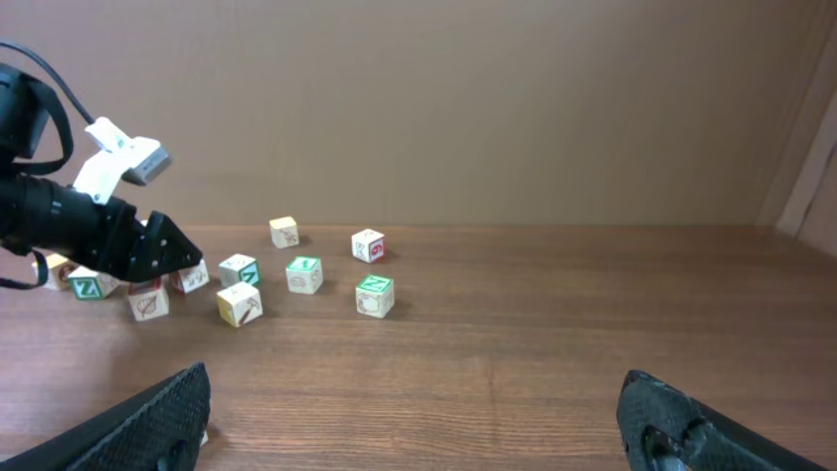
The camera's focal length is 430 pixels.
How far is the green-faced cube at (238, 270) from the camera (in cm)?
45.3
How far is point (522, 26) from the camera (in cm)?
53.3
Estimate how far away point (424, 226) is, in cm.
63.4
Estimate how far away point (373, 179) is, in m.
0.615
